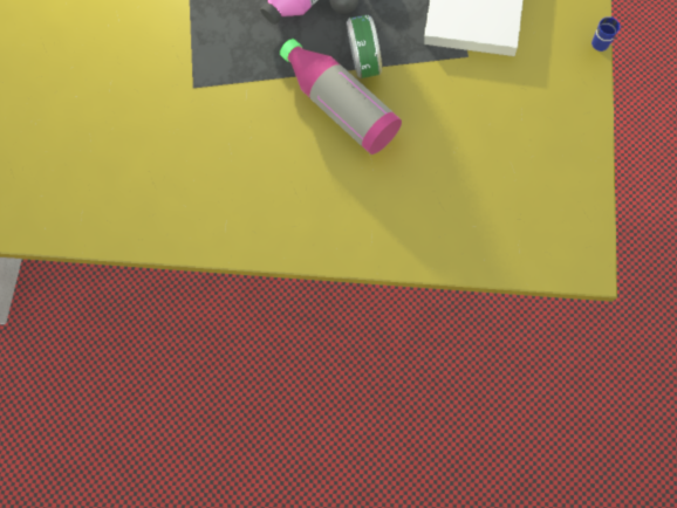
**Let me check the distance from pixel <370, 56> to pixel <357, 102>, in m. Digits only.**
0.07

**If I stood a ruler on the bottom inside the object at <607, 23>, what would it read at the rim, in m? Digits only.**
0.05

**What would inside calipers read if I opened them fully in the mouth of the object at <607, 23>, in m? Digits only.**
0.03

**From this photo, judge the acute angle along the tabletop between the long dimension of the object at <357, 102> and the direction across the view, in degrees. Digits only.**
46

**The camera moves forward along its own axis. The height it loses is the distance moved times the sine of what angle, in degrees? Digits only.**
75

